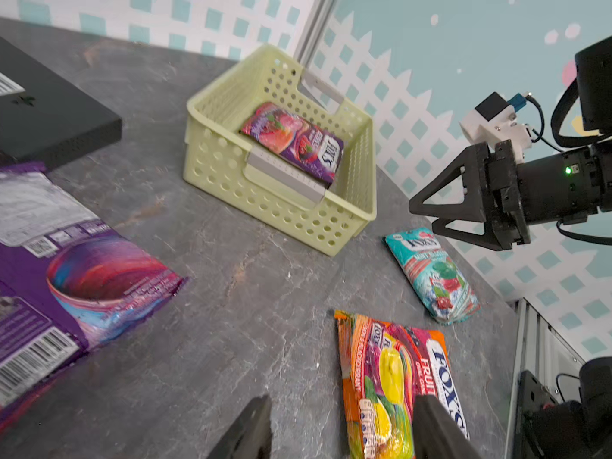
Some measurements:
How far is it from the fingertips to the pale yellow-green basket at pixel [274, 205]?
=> Approximately 25 centimetres
